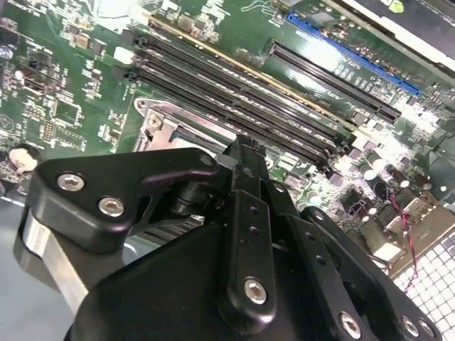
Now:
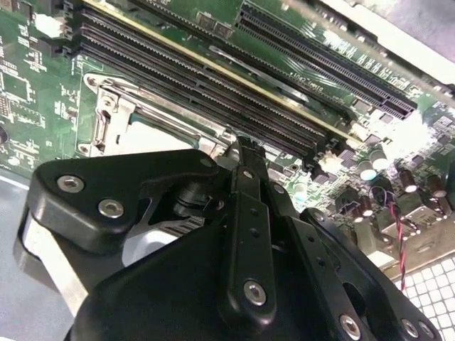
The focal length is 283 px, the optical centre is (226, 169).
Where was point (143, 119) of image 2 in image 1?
[182, 136]
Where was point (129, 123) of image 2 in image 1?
[169, 141]
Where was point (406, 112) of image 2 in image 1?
[394, 118]
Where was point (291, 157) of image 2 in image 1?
[306, 165]
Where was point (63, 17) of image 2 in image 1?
[135, 50]
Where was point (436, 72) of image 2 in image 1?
[429, 55]
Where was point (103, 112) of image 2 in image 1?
[146, 132]
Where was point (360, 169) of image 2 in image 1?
[362, 172]
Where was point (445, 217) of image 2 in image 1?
[434, 207]
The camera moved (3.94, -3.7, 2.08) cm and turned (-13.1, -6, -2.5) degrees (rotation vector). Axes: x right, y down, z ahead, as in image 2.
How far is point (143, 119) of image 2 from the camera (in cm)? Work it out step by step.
In image 1: (182, 136)
Lens distortion: small
Corrected for the turn = (182, 136) rotated by (13.1, 6, 2.5) degrees = (213, 67)
Shift in x = 213 - 143 = 70 px
Pixels from centre = 213 - 226 = -13 px
Depth = (focal length × move right - pixels from centre × move ahead) / shift = (283 × 3.94 - (-13) × 2.08) / 70 = (1115.02 - (-27.04)) / 70 = 1142.06 / 70 = 16.3 cm
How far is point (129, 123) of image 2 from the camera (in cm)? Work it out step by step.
In image 1: (169, 141)
Lens distortion: small
Corrected for the turn = (169, 141) rotated by (13.1, 6, 2.5) degrees = (200, 72)
Shift in x = 200 - 129 = 71 px
Pixels from centre = 200 - 226 = -26 px
Depth = (focal length × move right - pixels from centre × move ahead) / shift = (283 × 3.94 - (-26) × 2.08) / 71 = (1115.02 - (-54.08)) / 71 = 1169.1 / 71 = 16.5 cm
